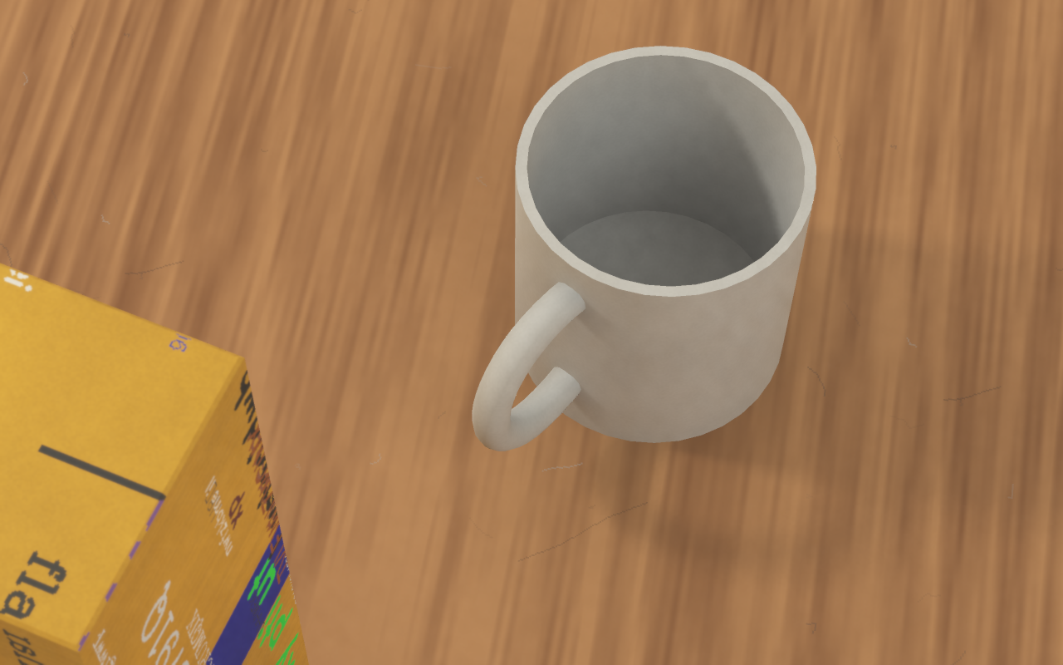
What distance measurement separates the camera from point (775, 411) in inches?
25.21

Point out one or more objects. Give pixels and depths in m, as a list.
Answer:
- mug (650, 212): 0.668 m

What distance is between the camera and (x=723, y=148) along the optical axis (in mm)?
631

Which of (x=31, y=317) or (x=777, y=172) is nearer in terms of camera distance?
(x=31, y=317)

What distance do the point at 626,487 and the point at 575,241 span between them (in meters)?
0.08

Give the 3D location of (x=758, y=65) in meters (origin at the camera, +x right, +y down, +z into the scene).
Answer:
(0.070, -0.083, 0.700)

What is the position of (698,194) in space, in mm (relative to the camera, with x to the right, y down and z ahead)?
(48, -40, 655)

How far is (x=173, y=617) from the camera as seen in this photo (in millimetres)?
435

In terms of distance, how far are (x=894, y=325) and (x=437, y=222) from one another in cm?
13.7

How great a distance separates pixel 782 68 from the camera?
700mm

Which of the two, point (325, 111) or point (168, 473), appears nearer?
point (168, 473)

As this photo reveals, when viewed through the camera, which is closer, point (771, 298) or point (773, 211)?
point (771, 298)

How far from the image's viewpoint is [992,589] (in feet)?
2.01

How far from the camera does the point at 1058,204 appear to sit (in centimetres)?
67.6

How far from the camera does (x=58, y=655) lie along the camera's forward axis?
39.7 centimetres

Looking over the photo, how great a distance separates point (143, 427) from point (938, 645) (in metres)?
0.27

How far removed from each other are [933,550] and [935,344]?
0.07m

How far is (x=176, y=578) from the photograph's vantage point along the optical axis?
428 mm
